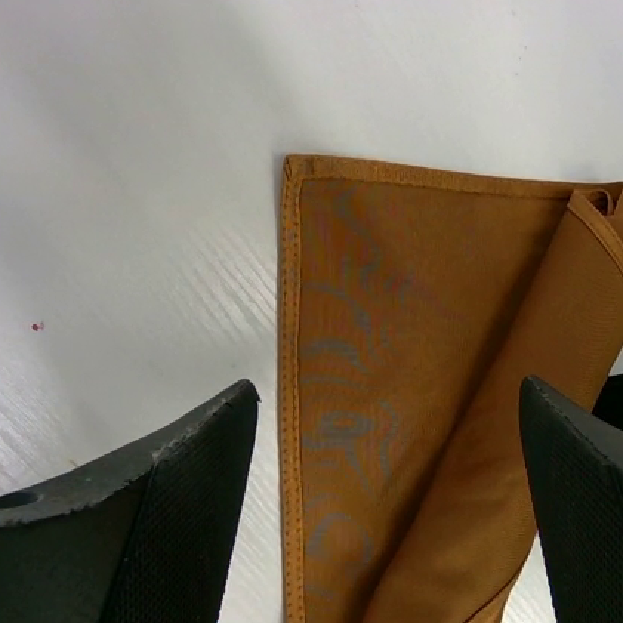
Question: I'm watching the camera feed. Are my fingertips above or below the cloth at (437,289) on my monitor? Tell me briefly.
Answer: In the image, the fingertips are below the cloth at (437,289).

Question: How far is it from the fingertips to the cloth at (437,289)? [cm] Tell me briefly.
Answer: Roughly 10.0 centimeters.

